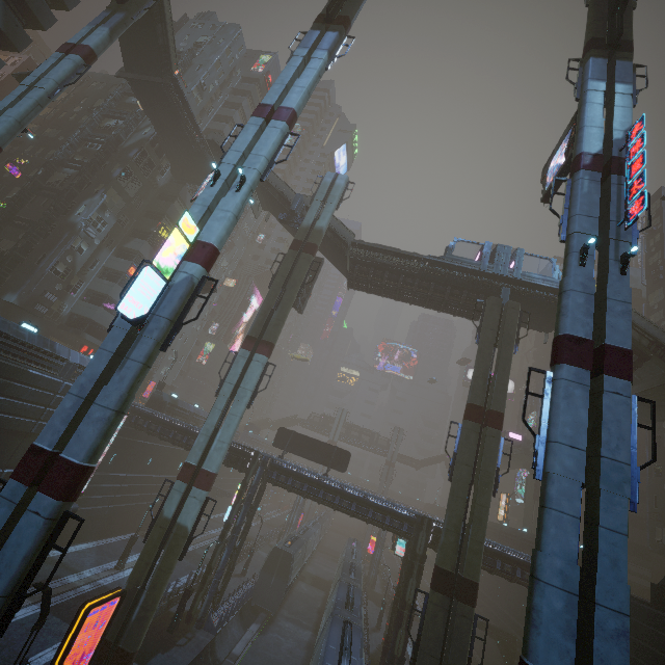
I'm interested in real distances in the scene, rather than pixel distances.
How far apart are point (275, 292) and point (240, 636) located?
27.1m

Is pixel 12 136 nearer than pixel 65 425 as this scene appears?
No

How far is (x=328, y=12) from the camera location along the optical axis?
1972 cm

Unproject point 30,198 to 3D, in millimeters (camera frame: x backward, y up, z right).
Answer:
(-32844, 13189, -29816)

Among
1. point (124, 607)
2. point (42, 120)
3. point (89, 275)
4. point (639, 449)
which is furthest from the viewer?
point (639, 449)

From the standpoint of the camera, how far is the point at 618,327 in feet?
36.1

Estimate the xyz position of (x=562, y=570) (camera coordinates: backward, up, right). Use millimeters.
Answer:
(-8477, -6079, 5867)

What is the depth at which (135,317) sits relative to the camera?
38.8 feet

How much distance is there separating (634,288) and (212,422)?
6388 cm

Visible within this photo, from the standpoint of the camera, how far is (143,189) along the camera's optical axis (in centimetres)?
3959

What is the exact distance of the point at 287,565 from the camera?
3067cm

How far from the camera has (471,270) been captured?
26.0 metres

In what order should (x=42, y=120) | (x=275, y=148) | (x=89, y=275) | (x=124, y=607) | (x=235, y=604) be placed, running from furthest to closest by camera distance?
1. (x=42, y=120)
2. (x=89, y=275)
3. (x=235, y=604)
4. (x=124, y=607)
5. (x=275, y=148)

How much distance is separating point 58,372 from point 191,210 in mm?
17231

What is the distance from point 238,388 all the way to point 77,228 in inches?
974

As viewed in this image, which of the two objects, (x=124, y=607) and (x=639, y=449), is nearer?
(x=124, y=607)

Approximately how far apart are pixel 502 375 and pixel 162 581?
23.0 m

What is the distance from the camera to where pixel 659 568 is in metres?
36.3

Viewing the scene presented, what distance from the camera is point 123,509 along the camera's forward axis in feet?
107

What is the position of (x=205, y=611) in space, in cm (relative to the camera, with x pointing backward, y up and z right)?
(-2352, -1973, -900)

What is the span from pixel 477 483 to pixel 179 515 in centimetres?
1730

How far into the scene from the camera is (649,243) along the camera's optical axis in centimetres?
4506

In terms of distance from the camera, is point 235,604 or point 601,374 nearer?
point 601,374
